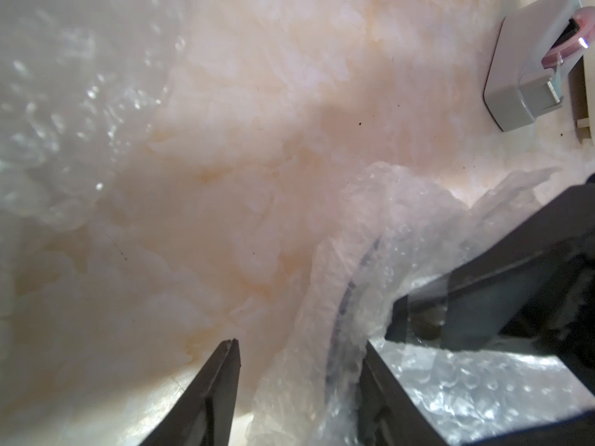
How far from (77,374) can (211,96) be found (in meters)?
0.117

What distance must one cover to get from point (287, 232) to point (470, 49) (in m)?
0.238

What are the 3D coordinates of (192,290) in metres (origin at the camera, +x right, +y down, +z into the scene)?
(-0.047, 0.028, 0.110)

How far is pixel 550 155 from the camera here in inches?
12.40

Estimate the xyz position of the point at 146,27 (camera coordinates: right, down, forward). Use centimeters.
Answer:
(-6.3, -7.6, 9.9)

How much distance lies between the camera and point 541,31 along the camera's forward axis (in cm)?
21.7

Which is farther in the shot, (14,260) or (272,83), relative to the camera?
(272,83)

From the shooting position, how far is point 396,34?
17.6cm

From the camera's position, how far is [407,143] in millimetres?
181

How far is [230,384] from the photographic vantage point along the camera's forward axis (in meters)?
0.087

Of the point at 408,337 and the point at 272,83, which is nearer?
the point at 408,337

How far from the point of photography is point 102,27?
0.091 meters

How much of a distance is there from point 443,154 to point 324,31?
12.9 centimetres

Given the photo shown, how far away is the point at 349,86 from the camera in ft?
0.506

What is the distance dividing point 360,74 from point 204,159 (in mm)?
113

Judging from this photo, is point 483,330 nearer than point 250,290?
Yes

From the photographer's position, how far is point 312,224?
0.141m
